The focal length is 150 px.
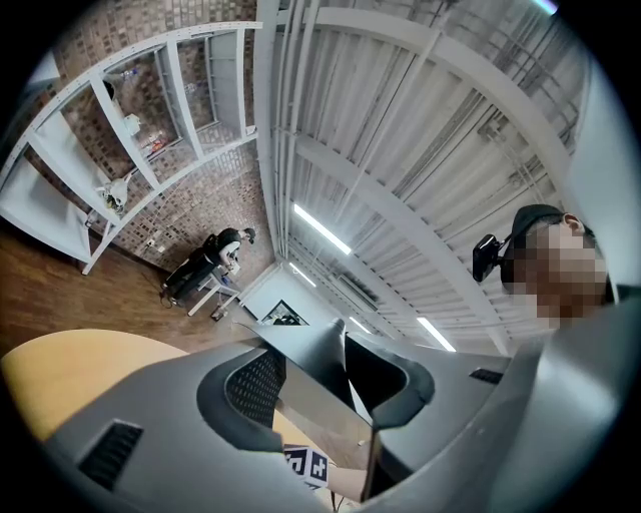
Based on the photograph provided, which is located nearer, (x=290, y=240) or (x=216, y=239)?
(x=216, y=239)

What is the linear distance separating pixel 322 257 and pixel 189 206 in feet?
10.940

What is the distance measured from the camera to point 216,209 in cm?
210.1

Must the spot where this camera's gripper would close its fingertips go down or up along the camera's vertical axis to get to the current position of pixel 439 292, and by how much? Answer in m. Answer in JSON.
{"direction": "down", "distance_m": 0.639}

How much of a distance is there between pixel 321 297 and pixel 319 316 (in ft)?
2.225

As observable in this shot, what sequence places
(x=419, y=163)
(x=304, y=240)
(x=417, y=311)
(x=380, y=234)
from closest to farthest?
1. (x=419, y=163)
2. (x=380, y=234)
3. (x=417, y=311)
4. (x=304, y=240)

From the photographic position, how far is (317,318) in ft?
16.612

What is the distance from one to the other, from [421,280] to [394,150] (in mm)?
2134

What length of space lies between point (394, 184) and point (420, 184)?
31.9cm

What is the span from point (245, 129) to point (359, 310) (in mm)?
5101

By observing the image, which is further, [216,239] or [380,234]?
[380,234]

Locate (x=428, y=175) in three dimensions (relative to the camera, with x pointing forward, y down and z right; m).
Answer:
(1.313, -0.829, 1.148)

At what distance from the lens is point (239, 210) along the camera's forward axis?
2.572 metres

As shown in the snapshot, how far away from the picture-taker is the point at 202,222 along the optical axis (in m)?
2.014

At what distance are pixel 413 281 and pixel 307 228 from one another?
2576mm

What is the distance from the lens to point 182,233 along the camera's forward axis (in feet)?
5.877

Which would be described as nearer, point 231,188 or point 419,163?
point 419,163

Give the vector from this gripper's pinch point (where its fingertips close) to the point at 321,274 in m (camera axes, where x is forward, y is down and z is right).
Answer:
(4.646, 0.613, -0.005)

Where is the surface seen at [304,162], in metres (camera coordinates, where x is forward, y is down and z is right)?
(2.351, -1.547, -0.272)

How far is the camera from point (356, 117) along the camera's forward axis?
1.355m

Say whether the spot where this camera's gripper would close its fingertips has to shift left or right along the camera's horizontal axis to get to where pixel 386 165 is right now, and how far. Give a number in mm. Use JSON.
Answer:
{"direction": "right", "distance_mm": 766}

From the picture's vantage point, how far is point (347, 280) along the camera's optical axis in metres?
3.988

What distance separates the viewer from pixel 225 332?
93.96 inches

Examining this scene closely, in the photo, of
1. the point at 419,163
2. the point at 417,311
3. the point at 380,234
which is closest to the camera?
the point at 419,163

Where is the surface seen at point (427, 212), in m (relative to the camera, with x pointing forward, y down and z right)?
(1.599, -0.494, 1.303)

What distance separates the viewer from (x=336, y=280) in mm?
4040

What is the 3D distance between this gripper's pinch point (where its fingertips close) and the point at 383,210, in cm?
188.0
